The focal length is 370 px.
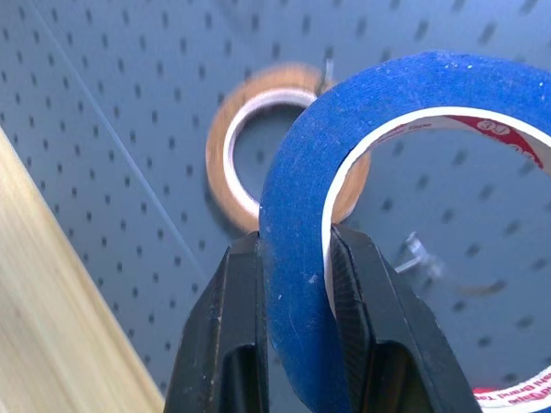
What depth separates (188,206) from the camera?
232 millimetres

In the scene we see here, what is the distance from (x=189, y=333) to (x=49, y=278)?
0.820 feet

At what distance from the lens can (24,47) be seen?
263mm

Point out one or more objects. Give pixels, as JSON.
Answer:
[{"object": "bare metal hook", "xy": [418, 256]}]

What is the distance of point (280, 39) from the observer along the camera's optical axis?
0.203m

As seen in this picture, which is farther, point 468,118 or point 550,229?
point 550,229

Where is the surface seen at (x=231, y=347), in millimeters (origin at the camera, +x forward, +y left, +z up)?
(61, 7, -24)

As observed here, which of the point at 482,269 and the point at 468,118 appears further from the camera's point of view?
the point at 482,269

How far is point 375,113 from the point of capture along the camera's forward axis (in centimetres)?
10.2

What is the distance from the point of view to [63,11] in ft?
0.821

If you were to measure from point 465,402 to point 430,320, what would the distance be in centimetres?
1.4

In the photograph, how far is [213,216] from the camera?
226 mm

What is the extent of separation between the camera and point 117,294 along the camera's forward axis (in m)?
0.263

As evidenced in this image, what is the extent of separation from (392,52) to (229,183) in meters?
0.113

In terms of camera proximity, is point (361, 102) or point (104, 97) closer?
point (361, 102)

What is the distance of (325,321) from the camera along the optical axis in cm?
9.2

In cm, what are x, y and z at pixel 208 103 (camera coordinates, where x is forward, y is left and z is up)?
(22.0, 4.0, 6.2)

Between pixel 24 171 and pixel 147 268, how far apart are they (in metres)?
0.128
